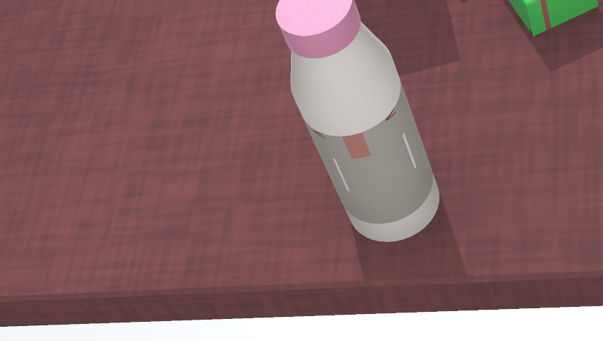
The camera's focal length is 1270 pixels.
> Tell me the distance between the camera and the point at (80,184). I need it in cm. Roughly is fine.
Roughly 64 cm.
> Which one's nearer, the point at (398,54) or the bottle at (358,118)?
Pretty sure it's the bottle at (358,118).
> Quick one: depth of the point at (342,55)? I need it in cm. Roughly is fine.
The depth is 48 cm.
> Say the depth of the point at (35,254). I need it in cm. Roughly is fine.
Depth: 62 cm.
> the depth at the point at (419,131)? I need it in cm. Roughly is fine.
Looks like 60 cm.
